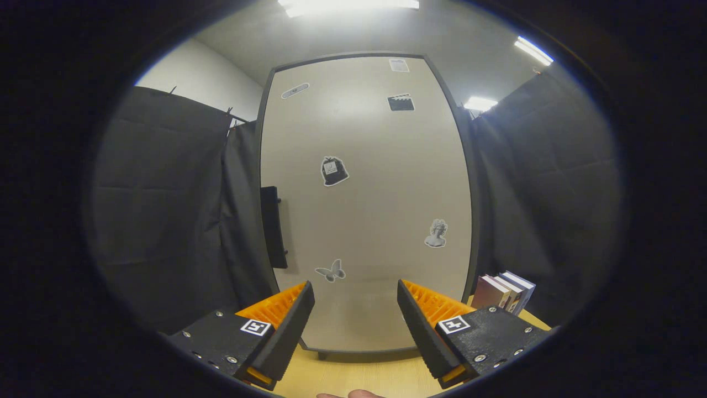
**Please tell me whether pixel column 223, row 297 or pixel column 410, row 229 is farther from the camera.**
Pixel column 223, row 297

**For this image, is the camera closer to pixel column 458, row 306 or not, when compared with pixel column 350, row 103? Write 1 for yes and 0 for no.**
1

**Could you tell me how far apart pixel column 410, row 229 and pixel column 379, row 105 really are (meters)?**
Approximately 0.239 metres

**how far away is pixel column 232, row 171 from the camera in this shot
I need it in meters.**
Approximately 0.931 metres

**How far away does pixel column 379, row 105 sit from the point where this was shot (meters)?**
Approximately 0.263 metres

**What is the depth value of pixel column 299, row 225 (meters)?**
Approximately 0.274 metres

